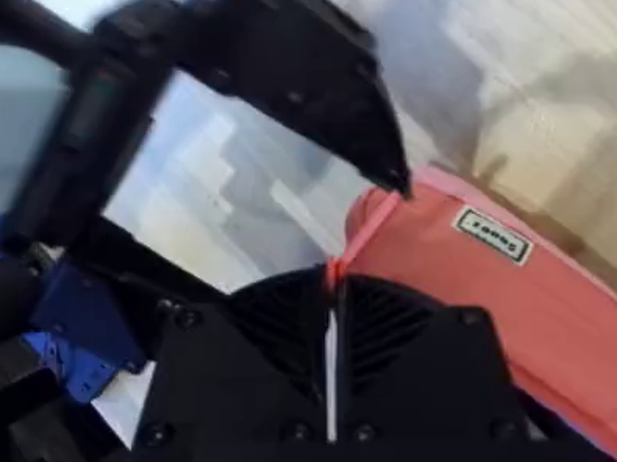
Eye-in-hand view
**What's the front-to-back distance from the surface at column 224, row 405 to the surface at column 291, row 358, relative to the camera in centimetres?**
2.4

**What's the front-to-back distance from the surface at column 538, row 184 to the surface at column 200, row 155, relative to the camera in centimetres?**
8.8

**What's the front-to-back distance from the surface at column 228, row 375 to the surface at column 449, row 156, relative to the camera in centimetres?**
18.8

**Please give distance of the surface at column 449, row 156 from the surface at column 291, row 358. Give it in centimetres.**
20.4

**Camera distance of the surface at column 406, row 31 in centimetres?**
31.1

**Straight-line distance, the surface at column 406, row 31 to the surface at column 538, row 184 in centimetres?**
10.9

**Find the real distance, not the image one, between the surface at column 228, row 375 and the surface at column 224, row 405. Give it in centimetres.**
0.9

